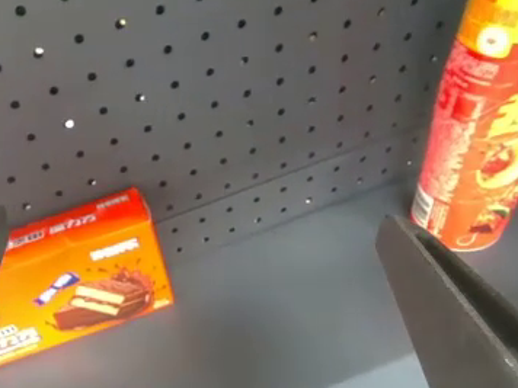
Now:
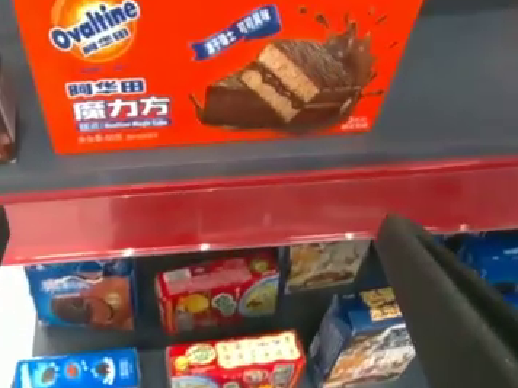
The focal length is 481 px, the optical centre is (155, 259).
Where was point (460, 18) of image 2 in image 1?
[359, 368]
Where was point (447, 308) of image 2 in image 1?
on the gripper
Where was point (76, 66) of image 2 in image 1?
out of view
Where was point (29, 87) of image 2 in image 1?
out of view
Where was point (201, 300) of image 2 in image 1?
out of view
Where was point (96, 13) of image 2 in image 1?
out of view
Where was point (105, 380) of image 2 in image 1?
out of view
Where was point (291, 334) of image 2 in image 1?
out of view
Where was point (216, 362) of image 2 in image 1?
out of view
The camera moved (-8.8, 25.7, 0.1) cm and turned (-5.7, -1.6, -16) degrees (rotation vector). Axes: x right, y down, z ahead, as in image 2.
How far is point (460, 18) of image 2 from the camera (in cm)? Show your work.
In image 1: (359, 368)
Lens distortion: small
Without the rotation = (359, 368) rotated by (5.7, 1.6, 16) degrees = (339, 373)
Disparity in y = 373 − 18 = 355 px
Pixels from centre = 373 − 259 = 114 px
Depth = (focal length × move down − pixels from centre × move ahead) ÷ disparity = (481 × 25.7 − 114 × 0.1) ÷ 355 = (12361.7 − 11.4) ÷ 355 = 12350.3 ÷ 355 = 34.8 cm
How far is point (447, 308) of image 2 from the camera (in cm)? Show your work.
In image 1: it moves with the camera, so can't triangulate
Depth by eye ≈ 9.3 cm
